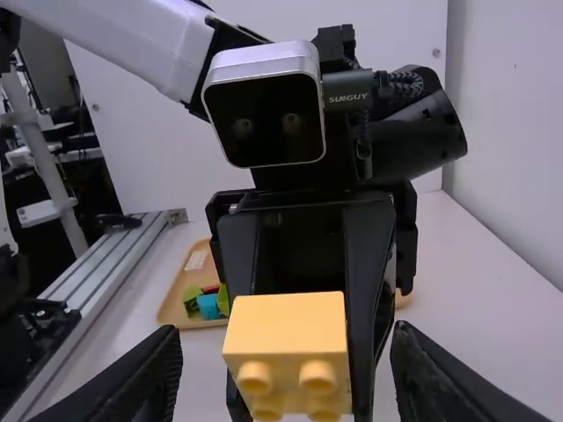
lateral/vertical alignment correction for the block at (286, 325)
0.0 inches to the right and 0.3 inches up to line up with the block at (286, 325).
